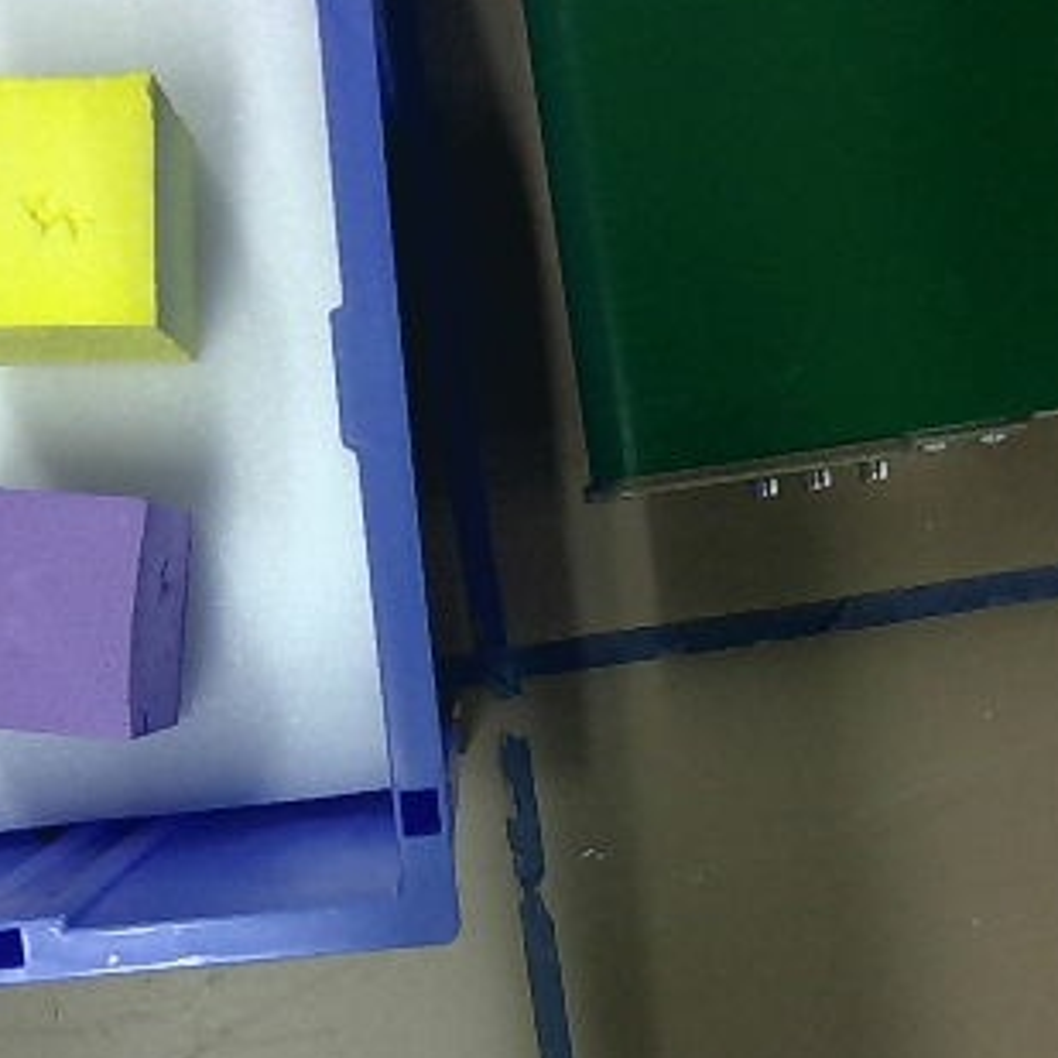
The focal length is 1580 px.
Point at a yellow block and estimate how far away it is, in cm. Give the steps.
Position in the image: (46, 213)
Opposite edges: (40, 75), (51, 356)
Size in pixels = √((51 − 40)² + (356 − 75)²) = 281 px
Actual size ≈ 6.7 cm
Distance = focal length × actual size ÷ size in pixels = 1580 × 6.7 ÷ 281 = 37.7 cm
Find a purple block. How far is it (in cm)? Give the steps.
Position in the image: (39, 604)
Opposite edges: (34, 732), (54, 490)
Size in pixels = √((54 − 34)² + (732 − 490)²) = 243 px
Actual size ≈ 6.0 cm
Distance = focal length × actual size ÷ size in pixels = 1580 × 6.0 ÷ 243 = 39.0 cm
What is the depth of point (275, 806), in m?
0.46
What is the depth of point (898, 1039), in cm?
49.0
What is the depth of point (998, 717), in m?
0.48
